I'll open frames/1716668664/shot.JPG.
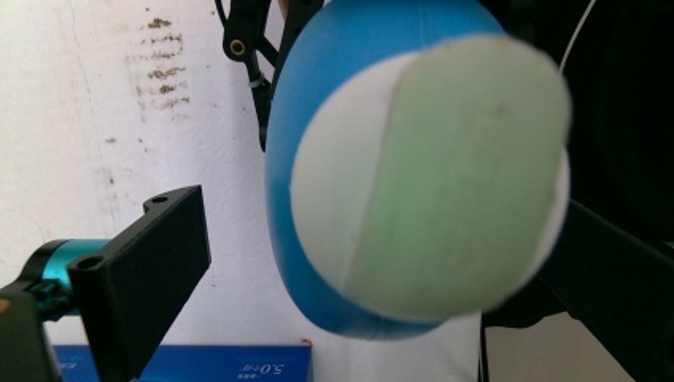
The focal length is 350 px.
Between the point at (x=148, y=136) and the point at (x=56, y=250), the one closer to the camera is the point at (x=56, y=250).
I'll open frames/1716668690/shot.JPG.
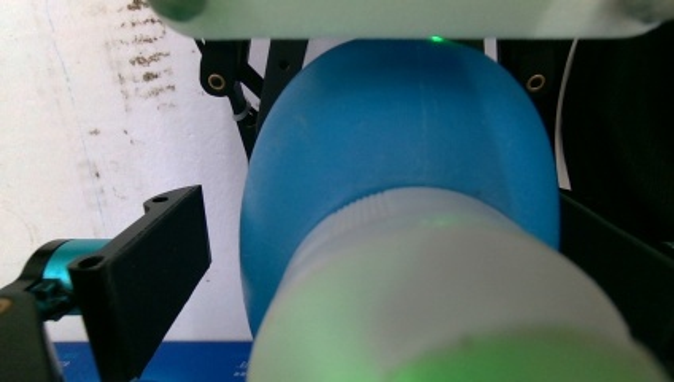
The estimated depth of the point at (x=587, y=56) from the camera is 26.4 cm.
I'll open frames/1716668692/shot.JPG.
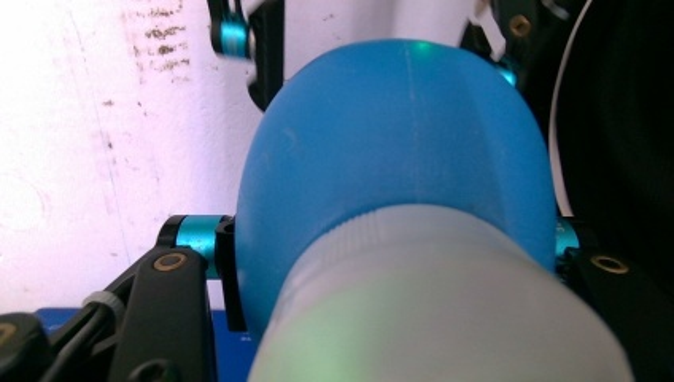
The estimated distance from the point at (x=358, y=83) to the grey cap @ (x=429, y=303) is 5.4 cm.
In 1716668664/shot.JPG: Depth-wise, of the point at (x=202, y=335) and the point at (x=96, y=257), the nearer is the point at (x=96, y=257).
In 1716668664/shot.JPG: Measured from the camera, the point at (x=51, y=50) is 25.2 cm away.
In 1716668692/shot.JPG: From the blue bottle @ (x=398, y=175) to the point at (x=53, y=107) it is 29.8 cm.
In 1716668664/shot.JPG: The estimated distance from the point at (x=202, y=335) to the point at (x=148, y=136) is 17.3 cm.
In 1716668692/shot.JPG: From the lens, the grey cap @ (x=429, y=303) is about 5.1 cm away.
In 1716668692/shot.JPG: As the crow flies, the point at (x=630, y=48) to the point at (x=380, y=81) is 27.9 cm.
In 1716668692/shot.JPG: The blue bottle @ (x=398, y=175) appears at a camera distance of 7.5 cm.
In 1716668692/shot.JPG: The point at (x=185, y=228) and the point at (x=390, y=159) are 6.4 cm apart.
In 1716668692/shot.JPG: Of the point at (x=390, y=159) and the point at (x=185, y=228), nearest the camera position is the point at (x=390, y=159).
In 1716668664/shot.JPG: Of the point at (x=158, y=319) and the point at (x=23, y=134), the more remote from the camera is the point at (x=23, y=134).
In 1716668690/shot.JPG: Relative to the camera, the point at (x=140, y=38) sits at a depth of 23.4 cm.
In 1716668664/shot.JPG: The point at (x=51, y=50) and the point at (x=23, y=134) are 7.0 cm apart.
